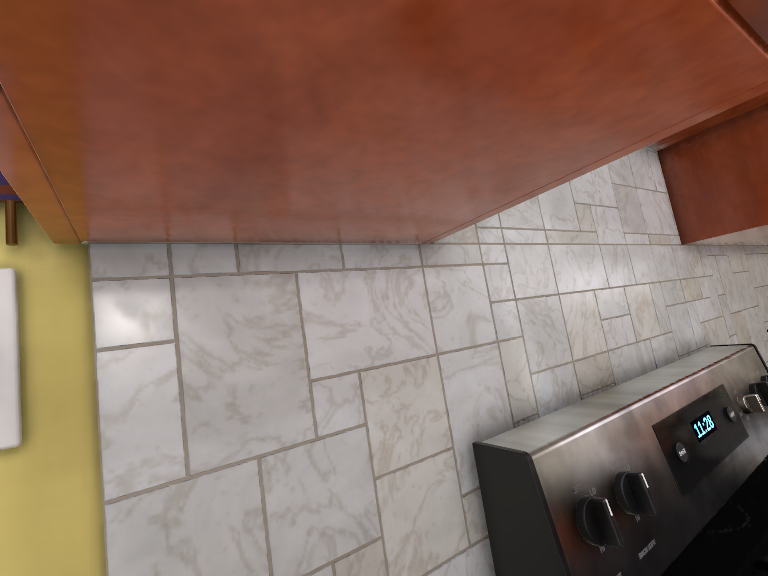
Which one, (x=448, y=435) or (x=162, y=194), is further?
(x=448, y=435)

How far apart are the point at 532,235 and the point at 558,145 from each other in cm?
34.6

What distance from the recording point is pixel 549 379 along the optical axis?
51.6 centimetres

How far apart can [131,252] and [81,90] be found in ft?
0.596

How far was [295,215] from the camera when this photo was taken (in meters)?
0.282

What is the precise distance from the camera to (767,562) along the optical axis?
559 millimetres

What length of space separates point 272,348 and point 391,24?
0.266m

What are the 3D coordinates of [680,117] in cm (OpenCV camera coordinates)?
(17.5, -10.1, 22.0)

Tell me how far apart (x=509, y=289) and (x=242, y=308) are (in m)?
0.349

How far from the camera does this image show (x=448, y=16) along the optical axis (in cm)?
12.2

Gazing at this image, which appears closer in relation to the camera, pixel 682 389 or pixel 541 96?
pixel 541 96

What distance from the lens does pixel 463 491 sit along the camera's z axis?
404 millimetres

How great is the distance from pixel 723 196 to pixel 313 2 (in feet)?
3.349

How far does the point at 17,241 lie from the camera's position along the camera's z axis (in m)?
0.250

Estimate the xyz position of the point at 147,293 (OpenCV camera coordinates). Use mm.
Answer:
(-180, 4, 283)

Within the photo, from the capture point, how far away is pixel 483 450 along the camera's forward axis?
403mm

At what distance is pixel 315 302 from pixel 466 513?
280mm

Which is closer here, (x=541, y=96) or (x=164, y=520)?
(x=541, y=96)

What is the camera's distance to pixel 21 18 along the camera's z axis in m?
0.101

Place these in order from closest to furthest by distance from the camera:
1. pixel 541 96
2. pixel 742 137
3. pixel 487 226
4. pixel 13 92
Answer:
pixel 13 92 → pixel 541 96 → pixel 487 226 → pixel 742 137

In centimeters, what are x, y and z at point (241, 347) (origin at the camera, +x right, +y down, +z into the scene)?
(-11.9, 5.0, 31.2)

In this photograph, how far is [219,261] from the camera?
0.315 meters

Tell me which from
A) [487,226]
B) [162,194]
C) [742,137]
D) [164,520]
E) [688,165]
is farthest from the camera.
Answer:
[688,165]
